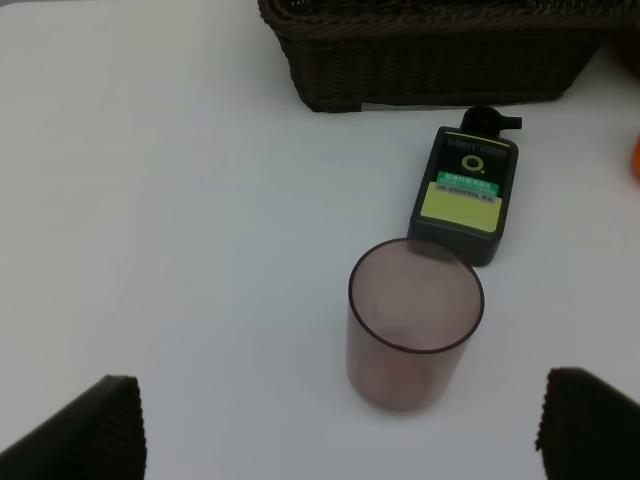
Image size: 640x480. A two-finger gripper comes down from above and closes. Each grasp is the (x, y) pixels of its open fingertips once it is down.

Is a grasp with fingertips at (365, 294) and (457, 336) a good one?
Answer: No

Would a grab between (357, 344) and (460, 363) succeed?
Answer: No

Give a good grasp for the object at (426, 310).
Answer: [[329, 294], [492, 342]]

